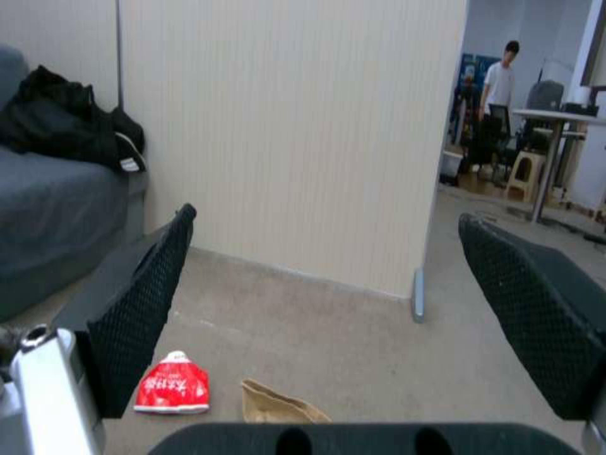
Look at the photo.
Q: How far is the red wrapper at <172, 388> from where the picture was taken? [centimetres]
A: 68.4 centimetres
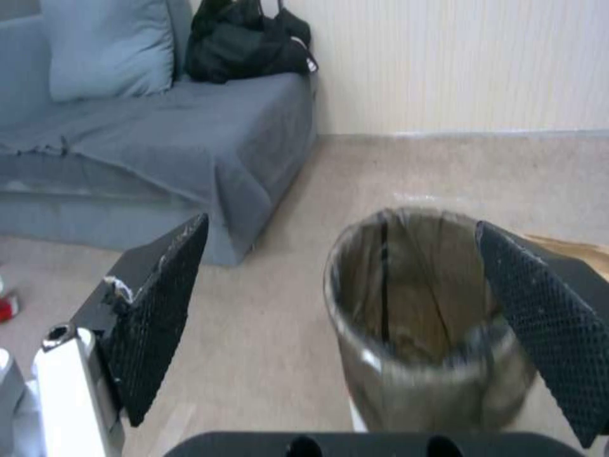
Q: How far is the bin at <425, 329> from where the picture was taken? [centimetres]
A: 56.5 centimetres
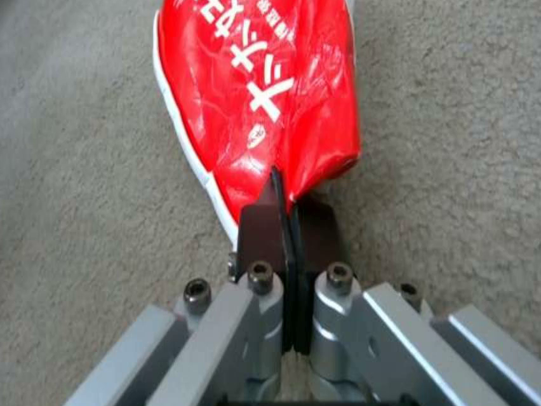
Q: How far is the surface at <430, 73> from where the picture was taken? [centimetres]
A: 16.2 centimetres
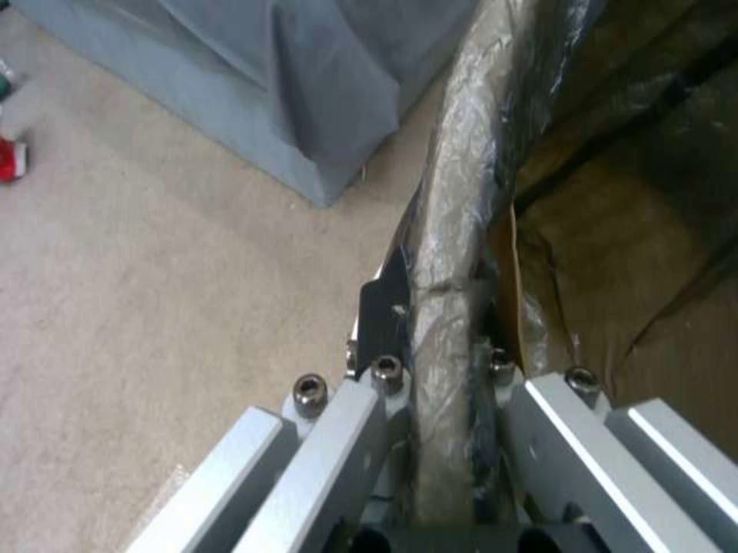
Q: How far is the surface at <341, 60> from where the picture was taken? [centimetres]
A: 40.8 centimetres
